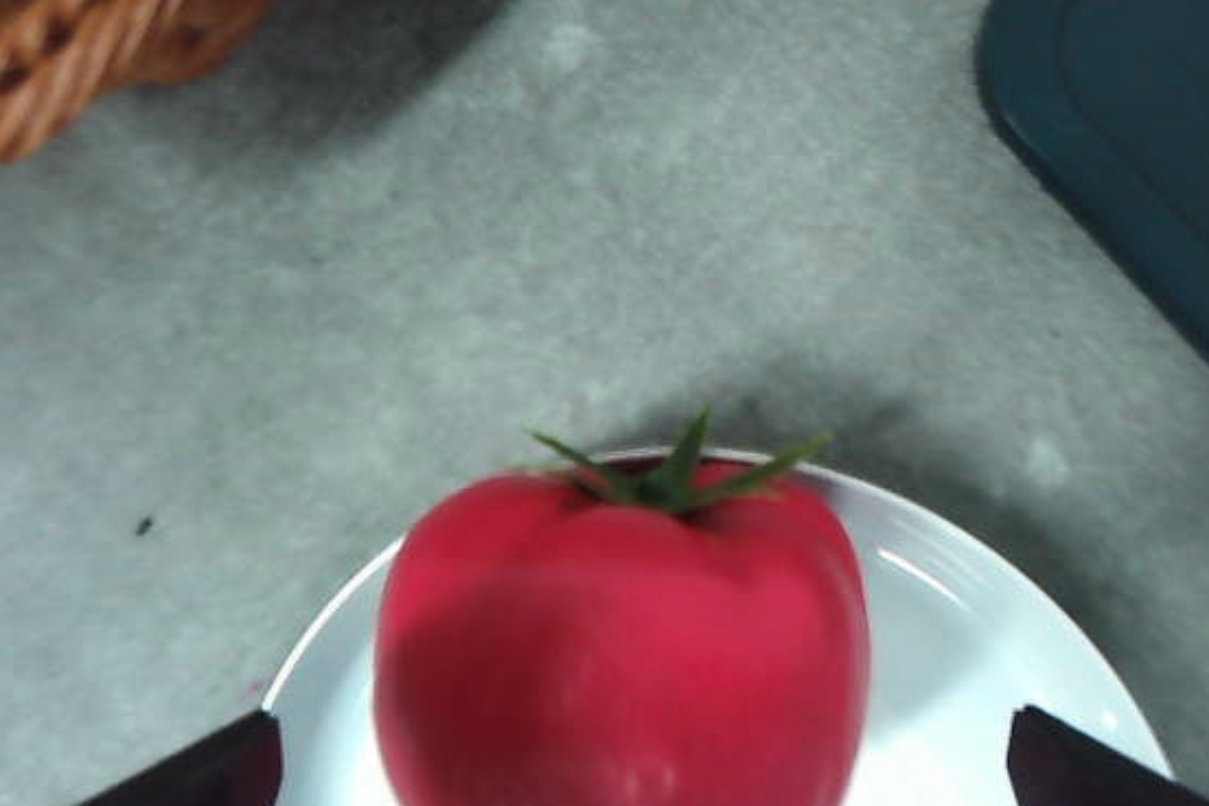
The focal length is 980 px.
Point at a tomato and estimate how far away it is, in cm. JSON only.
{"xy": [618, 686], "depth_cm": 12.1}
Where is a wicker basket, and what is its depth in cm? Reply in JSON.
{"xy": [25, 51], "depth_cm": 14.0}
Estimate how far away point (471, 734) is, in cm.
12.2
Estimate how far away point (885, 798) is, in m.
0.19
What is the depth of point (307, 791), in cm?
20.2
